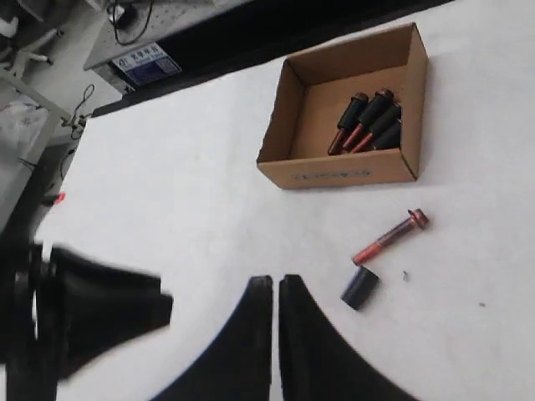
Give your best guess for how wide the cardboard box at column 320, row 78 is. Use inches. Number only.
6.0
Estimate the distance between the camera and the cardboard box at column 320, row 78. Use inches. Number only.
18.3
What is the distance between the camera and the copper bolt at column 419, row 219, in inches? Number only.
13.0
